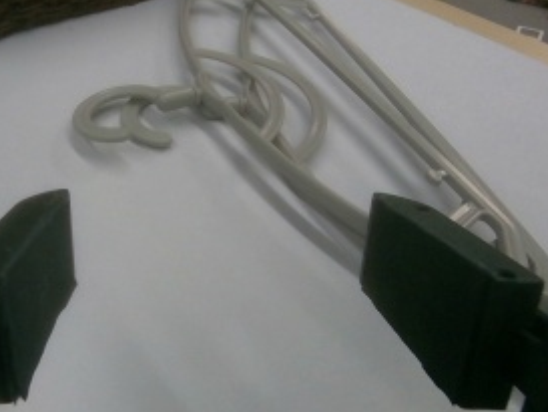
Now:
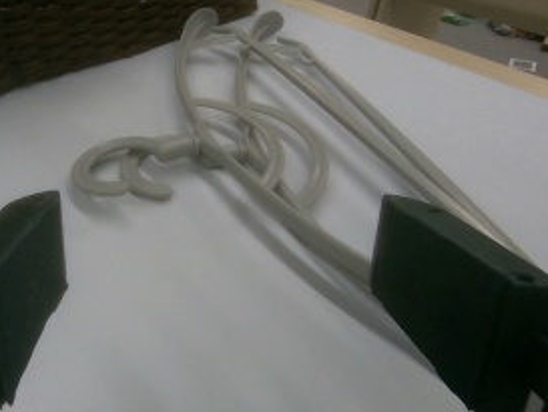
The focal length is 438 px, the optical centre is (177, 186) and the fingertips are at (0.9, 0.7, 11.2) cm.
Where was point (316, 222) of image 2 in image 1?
[312, 174]
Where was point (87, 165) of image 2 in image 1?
[88, 112]
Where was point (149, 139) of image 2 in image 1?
[151, 88]
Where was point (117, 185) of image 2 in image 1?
[118, 132]
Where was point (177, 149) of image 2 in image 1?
[178, 99]
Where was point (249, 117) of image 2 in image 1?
[251, 70]
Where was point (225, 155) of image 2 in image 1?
[226, 107]
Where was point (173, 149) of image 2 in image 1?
[175, 99]
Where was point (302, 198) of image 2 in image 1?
[299, 151]
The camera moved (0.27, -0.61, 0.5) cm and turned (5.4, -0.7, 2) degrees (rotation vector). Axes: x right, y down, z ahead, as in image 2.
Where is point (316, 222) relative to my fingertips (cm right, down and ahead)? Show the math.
Match in image 1: (312, 174)
Lens distortion: small
Without the rotation = (312, 174) rotated by (-5.4, 0.7, -2) degrees = (318, 211)
Disparity in y = 211 - 222 = -11 px
Pixels from centre = 211 - 186 = 25 px
Depth = (focal length × move down - pixels from centre × move ahead) / disparity = (438 × (-0.61) - 25 × 0.5) / (-11) = (-267.18 - 12.5) / (-11) = -279.68 / (-11) = 25.4 cm
Right of the camera = (x - centre x) × depth / focal length = (316 - 177) × 25.4 / 438 = 8.1 cm
Down from the camera = (y - centre y) × depth / focal length = (222 - 186) × 25.4 / 438 = 2.1 cm
From the fingertips = (right, down, depth) - fingertips = (8.1, 2.1, 25.4) - (0.9, 0.7, 11.2) = (7.2, 1.4, 14.2) cm
Between the fingers? no
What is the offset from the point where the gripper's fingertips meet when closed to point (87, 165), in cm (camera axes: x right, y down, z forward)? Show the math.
Match in image 1: (88, 112)
Lens distortion: small
Without the rotation = (88, 112) rotated by (-5.4, 0.7, -2) degrees = (93, 157)
Disparity in y = 157 - 165 = -8 px, too small to triangulate
Depth ≈ 28.1 cm
Right of the camera = (x - centre x) × depth / focal length = (87 - 177) × 28.1 / 438 = -5.8 cm
Down from the camera = (y - centre y) × depth / focal length = (165 - 186) × 28.1 / 438 = -1.3 cm
From the fingertips = (right, down, depth) - fingertips = (-5.8, -1.3, 28.1) - (0.9, 0.7, 11.2) = (-6.7, -2.0, 16.9) cm
Between the fingers? no
